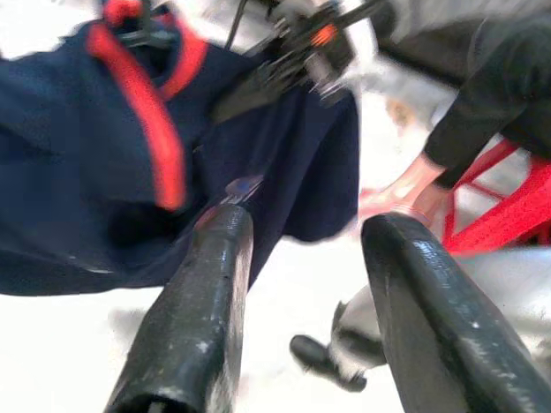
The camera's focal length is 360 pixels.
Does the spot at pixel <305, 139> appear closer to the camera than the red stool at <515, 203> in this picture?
yes
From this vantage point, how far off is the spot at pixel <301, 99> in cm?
27.3 cm
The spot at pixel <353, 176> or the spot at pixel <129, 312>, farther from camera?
the spot at pixel <129, 312>
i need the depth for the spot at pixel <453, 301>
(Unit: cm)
6.0 cm
